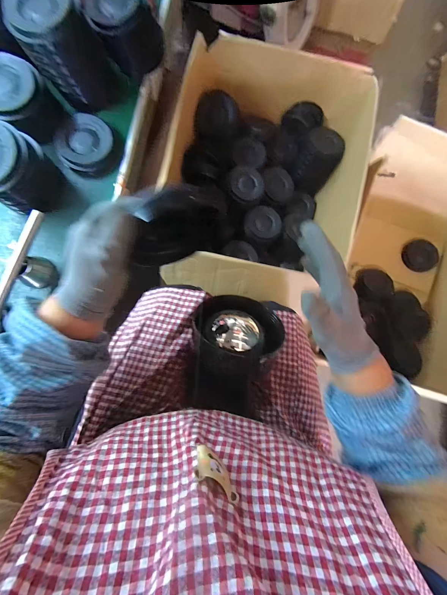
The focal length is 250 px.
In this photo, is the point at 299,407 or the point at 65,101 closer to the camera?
the point at 299,407

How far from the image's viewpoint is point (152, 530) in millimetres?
186

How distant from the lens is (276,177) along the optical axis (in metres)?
0.823

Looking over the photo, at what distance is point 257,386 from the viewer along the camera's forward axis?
416 mm

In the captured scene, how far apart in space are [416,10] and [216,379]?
2248mm

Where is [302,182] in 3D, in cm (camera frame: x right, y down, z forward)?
(29.0, -42.0, 92.0)

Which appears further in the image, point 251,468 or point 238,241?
point 238,241

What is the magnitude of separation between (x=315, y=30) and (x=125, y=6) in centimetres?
127.1

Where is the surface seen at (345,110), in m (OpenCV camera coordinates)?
(0.364, -0.557, 0.747)

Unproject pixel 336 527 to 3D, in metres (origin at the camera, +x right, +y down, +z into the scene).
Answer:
(0.092, 0.188, 0.205)

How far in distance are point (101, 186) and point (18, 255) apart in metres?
0.229

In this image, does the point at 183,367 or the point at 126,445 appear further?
the point at 183,367

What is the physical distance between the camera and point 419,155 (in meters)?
0.829

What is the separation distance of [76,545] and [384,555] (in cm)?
22.1

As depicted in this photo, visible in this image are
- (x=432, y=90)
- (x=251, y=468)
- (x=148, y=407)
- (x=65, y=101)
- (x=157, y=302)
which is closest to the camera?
(x=251, y=468)

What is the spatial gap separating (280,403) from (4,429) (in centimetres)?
34.2

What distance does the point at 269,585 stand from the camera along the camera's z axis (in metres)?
0.171

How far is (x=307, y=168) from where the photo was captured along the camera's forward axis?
89.1 centimetres

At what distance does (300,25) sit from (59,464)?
1621 millimetres

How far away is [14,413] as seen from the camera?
241 mm

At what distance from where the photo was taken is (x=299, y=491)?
22.5 cm

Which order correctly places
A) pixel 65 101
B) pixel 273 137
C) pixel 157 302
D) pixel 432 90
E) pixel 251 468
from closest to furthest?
pixel 251 468
pixel 157 302
pixel 65 101
pixel 273 137
pixel 432 90

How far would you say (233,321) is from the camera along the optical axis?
378mm
